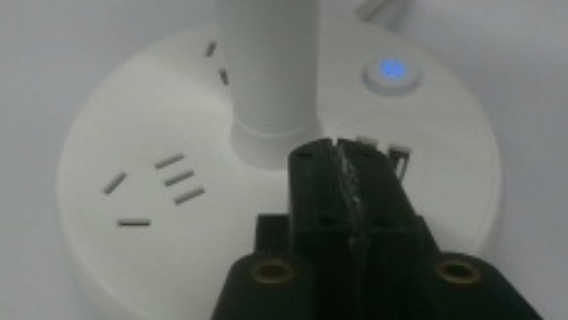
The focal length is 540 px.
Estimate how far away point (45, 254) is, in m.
0.157
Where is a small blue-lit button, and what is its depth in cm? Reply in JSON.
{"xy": [390, 73], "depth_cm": 15.7}
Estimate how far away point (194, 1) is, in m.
0.241
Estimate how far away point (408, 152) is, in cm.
13.9
